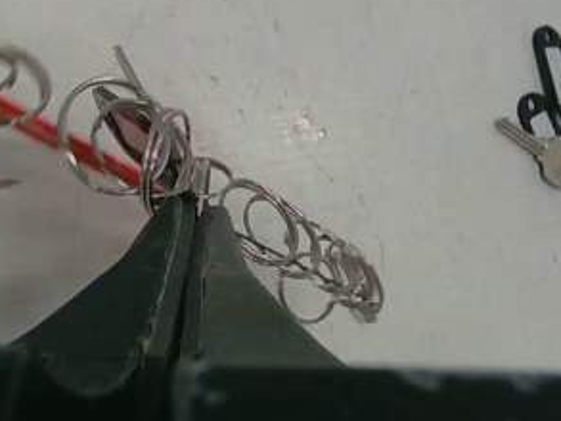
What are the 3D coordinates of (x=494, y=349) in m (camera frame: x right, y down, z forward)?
(0.094, 0.060, 0.348)

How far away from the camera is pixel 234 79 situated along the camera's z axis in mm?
291

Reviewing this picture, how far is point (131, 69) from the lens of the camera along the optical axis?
10.35 inches

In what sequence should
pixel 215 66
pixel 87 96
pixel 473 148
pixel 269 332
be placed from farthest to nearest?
pixel 473 148
pixel 215 66
pixel 87 96
pixel 269 332

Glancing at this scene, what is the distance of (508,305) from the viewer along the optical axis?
13.98 inches

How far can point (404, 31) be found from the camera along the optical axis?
0.339m

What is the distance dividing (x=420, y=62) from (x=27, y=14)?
0.579 ft

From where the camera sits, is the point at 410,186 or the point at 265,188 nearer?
the point at 265,188

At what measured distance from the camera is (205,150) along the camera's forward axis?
0.927ft

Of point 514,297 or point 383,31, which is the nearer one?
point 383,31

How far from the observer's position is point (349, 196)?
1.033 ft

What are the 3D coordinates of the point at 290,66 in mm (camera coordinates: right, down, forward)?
(4, -59, 306)

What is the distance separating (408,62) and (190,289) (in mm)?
260

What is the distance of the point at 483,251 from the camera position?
0.350 metres

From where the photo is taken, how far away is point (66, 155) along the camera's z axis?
0.247 meters

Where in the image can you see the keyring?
(131, 144)

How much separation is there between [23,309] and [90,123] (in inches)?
2.62
